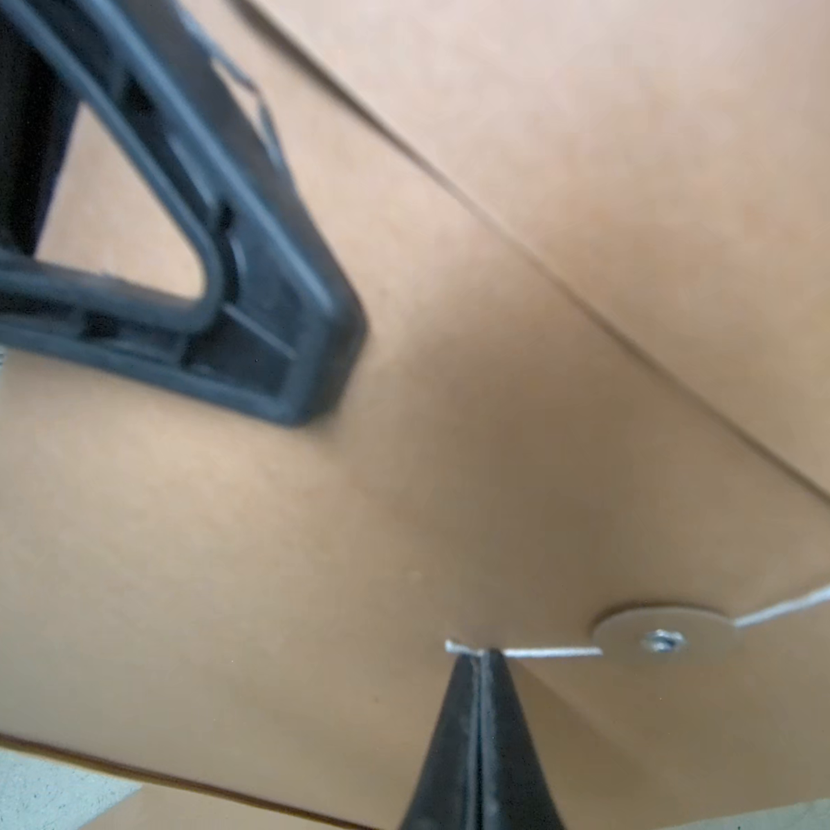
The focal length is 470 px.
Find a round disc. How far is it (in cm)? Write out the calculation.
Pixel: (651, 632)
Endpoints: (592, 634), (738, 634)
Apparent size = 738 - 592 = 146 px
Real size: about 2.5 cm
Distance from the camera = focal length * real size / apparent size = 470 * 2.5 / 146 = 8.0 cm
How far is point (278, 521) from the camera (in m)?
0.085
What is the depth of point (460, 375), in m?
0.066
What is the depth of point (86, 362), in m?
0.062
